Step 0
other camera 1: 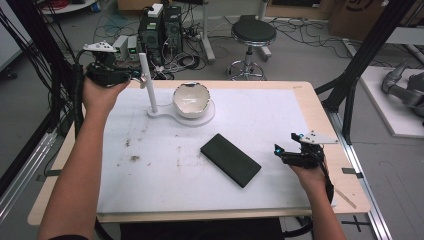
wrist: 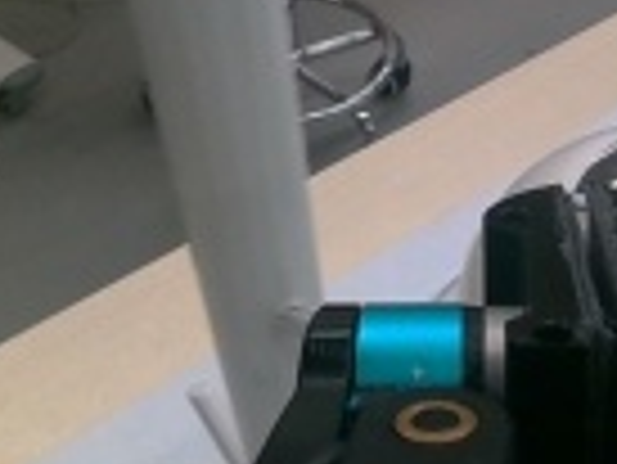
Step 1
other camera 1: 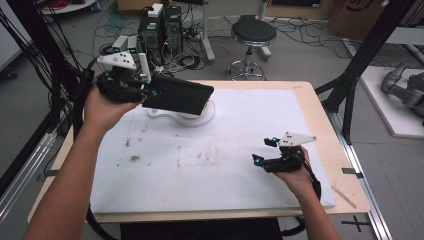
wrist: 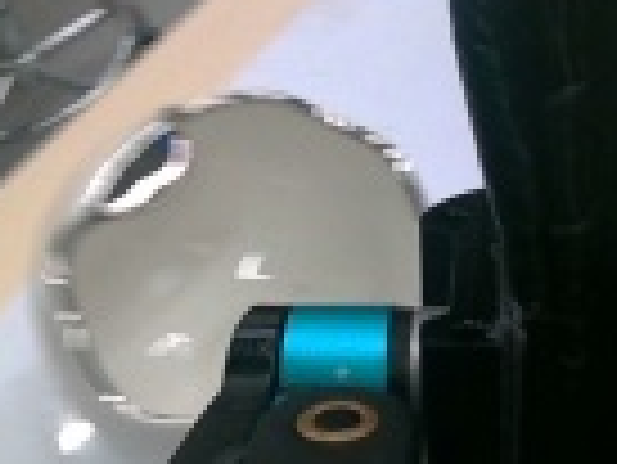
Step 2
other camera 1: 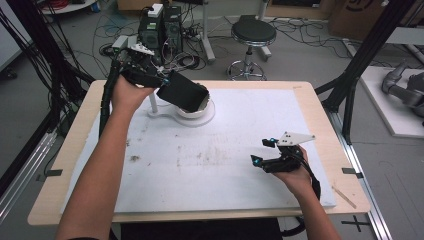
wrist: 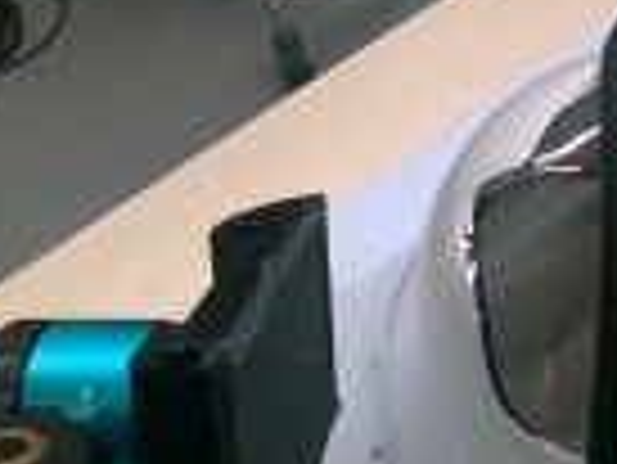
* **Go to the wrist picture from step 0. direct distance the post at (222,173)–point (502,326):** 61 millimeters.
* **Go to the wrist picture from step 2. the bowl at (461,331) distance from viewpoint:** 230 millimeters.
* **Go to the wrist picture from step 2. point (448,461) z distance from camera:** 301 millimeters.
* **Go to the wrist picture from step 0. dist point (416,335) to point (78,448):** 308 millimeters.
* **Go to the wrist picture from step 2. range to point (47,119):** 1423 millimeters.
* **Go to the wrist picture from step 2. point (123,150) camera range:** 1362 millimeters.
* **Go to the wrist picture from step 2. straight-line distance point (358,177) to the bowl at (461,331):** 185 millimeters.
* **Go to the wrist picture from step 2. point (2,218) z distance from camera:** 1333 millimeters.
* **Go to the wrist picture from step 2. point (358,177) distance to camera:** 409 millimeters.
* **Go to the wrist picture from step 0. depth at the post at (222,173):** 142 millimeters.
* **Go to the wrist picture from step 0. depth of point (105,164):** 1531 millimeters.
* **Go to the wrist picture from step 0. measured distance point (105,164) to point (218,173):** 1420 millimeters.
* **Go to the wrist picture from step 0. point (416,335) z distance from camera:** 92 millimeters.
